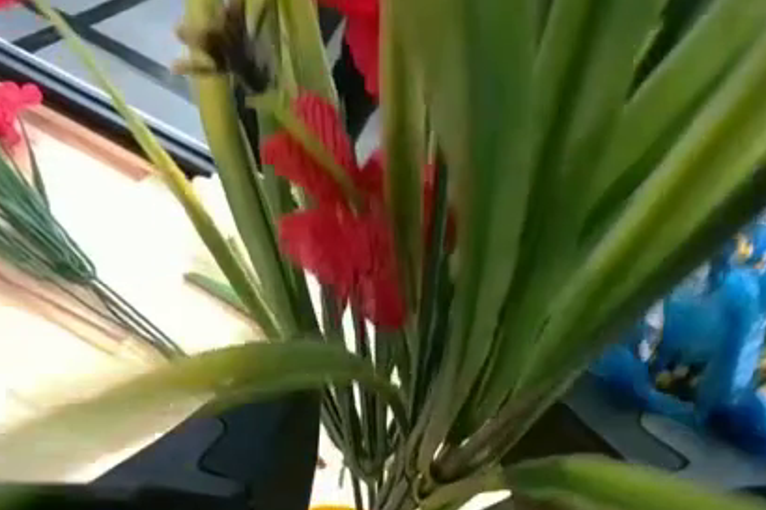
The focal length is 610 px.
how far left or right do the fingers have to go to be in line with the green stems seen at (419, 299)
Answer:
Left by 0.2cm.
Measure how far the green stems seen at (419, 299) sits above or below the gripper's centerline in the wrist view.
Answer:
Up by 2.0cm.
